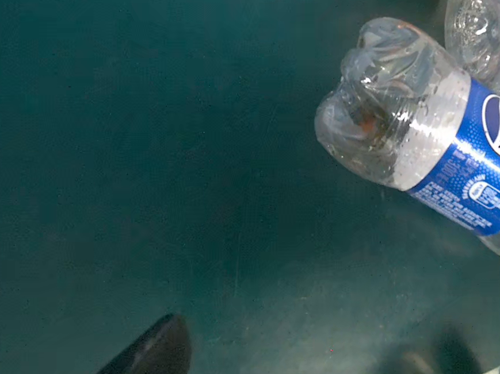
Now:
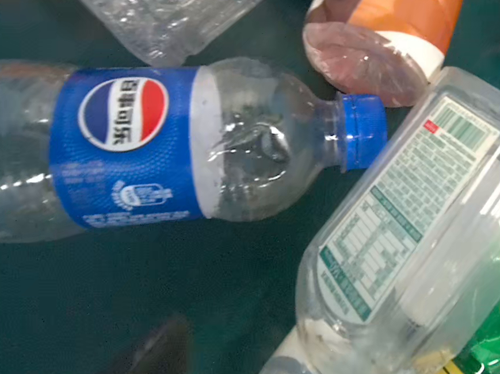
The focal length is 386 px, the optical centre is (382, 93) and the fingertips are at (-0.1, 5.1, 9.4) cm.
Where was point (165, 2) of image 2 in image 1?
out of view
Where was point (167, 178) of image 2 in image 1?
out of view
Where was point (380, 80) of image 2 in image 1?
out of view
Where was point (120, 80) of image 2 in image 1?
out of view
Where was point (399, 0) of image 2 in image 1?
out of view
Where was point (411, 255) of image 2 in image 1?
out of view
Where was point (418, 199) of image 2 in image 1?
out of view
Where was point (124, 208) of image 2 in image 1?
[462, 194]
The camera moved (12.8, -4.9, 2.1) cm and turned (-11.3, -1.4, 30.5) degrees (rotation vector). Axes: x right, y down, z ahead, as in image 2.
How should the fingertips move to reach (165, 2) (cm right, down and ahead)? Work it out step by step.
In image 1: out of view, so can't triangulate
Depth by eye ≈ 13.6 cm
Right of the camera ≈ -7.6 cm
Down from the camera ≈ -3.0 cm
Offset = (right, down, depth) − fingertips = (-7.6, -3.0, 13.6) − (-0.1, 5.1, 9.4) = (-7.5, -8.1, 4.2) cm
Between the fingers? no
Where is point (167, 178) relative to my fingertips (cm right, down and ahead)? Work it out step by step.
In image 1: out of view, so can't triangulate
Depth by eye ≈ 12.6 cm
Right of the camera ≈ -7.0 cm
Down from the camera ≈ 2.6 cm
Offset = (right, down, depth) − fingertips = (-7.0, 2.6, 12.6) − (-0.1, 5.1, 9.4) = (-6.9, -2.5, 3.2) cm
Between the fingers? no
